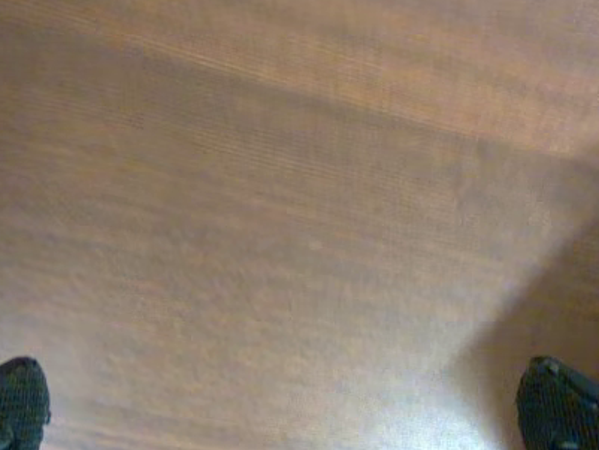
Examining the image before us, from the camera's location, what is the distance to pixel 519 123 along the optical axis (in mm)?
342

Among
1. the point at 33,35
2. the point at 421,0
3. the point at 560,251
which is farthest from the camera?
the point at 560,251

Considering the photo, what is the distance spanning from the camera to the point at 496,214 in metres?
0.344

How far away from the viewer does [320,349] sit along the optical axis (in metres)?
0.337

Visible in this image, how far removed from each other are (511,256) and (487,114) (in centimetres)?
10.2

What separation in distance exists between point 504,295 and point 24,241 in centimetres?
32.9

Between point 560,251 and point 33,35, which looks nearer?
point 33,35

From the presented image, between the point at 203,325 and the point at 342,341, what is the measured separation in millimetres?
96

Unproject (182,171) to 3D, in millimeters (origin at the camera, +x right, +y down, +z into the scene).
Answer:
(-77, -36, 320)

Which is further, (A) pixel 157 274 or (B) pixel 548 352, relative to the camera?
(B) pixel 548 352

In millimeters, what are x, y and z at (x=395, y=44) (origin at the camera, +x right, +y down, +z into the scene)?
(65, -124, 329)

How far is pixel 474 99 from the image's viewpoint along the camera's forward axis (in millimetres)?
337

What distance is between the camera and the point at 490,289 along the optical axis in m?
0.347

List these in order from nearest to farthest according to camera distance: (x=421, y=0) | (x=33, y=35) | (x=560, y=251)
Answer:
(x=33, y=35)
(x=421, y=0)
(x=560, y=251)

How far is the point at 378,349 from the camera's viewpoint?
34.1 centimetres

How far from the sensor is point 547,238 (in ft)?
1.146

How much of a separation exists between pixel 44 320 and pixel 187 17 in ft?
0.726

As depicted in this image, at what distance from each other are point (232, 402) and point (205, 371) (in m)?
0.029

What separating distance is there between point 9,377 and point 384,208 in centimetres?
27.7

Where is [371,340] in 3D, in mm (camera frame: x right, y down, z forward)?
(49, 80, 340)

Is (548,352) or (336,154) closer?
(336,154)

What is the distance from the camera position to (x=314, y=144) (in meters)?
0.328

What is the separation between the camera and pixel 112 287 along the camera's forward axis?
0.320m
